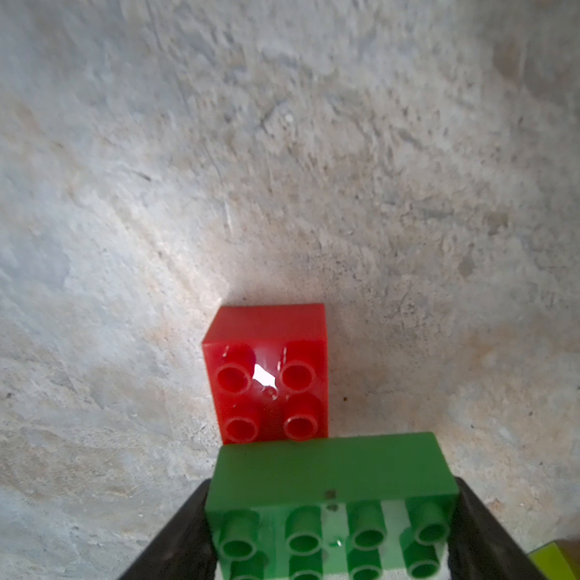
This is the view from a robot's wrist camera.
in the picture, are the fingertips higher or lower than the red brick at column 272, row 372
The fingertips are lower in the picture.
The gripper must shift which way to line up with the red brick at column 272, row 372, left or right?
Looks like left.
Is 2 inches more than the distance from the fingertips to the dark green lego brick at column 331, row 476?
yep
